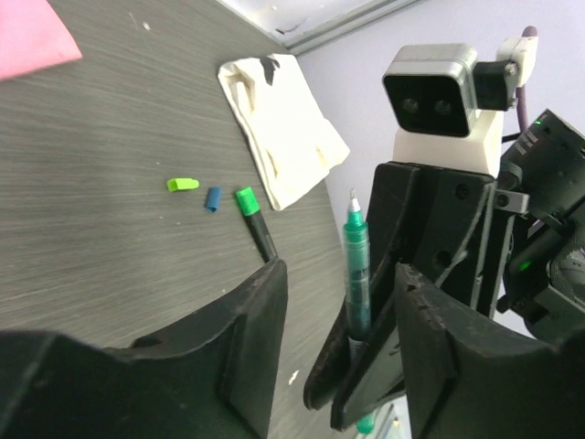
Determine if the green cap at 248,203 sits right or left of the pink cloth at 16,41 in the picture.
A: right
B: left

A

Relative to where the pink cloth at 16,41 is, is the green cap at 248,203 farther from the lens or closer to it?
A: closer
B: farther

B

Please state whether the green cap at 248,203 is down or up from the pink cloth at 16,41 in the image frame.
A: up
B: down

B

